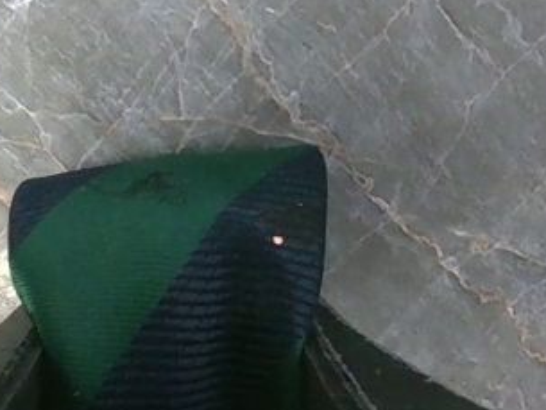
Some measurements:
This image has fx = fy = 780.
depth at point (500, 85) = 5.9 inches
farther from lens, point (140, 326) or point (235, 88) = point (235, 88)
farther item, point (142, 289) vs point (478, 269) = point (478, 269)
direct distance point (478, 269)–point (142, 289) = 3.1 inches
